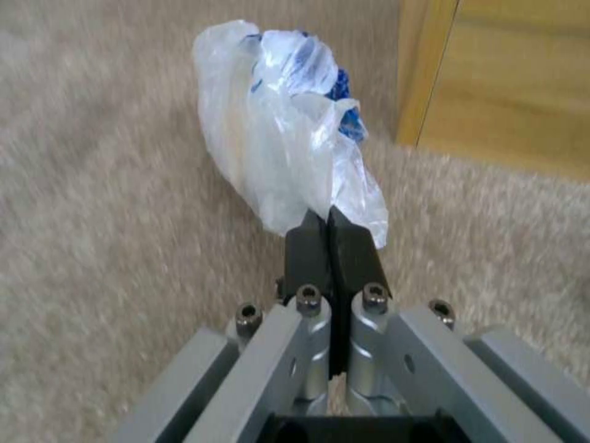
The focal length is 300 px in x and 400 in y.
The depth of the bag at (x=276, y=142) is 13.8 centimetres.
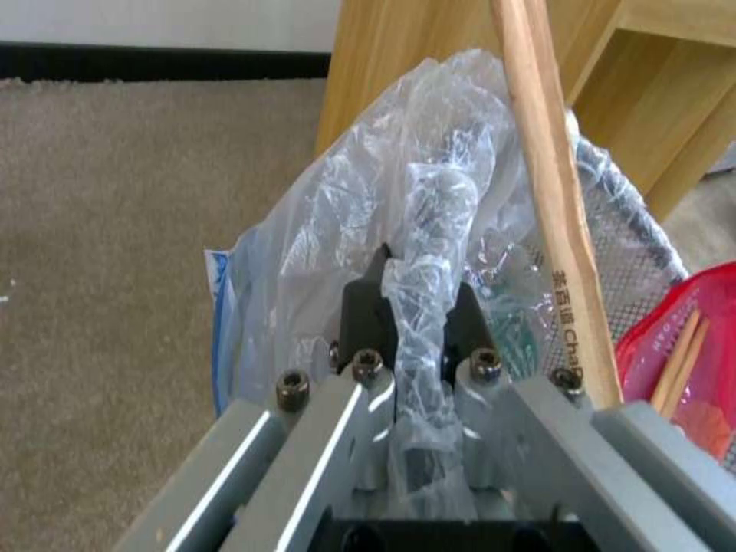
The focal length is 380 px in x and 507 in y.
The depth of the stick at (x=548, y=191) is 12.0 centimetres.
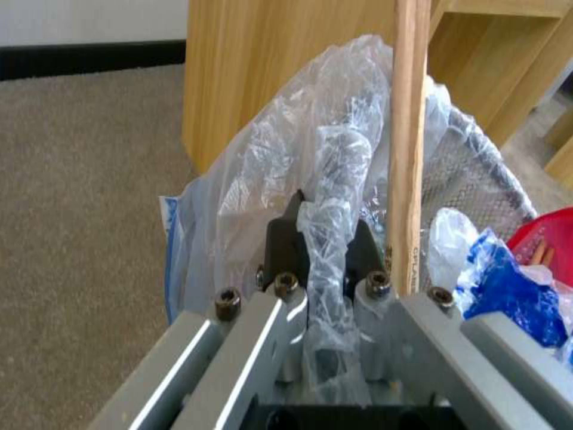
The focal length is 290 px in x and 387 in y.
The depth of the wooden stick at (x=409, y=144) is 12.7 centimetres.
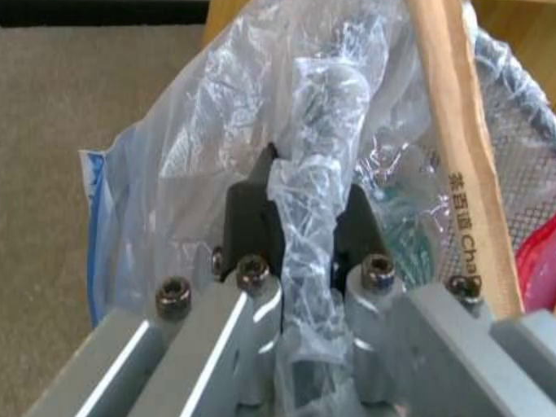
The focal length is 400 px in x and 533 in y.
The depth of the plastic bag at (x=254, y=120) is 15.1 centimetres.
